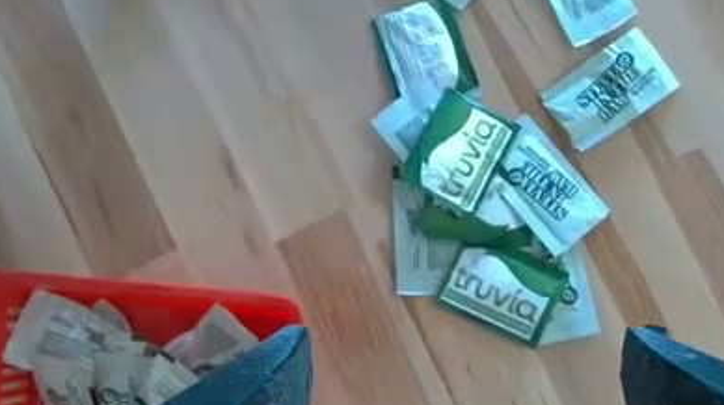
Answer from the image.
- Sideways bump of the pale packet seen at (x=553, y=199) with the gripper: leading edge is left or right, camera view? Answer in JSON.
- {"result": "right"}
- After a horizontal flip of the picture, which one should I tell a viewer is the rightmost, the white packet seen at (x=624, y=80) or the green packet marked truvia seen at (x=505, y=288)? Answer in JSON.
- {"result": "the green packet marked truvia"}
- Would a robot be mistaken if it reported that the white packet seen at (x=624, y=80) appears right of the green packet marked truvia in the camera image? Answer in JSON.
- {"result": "no"}
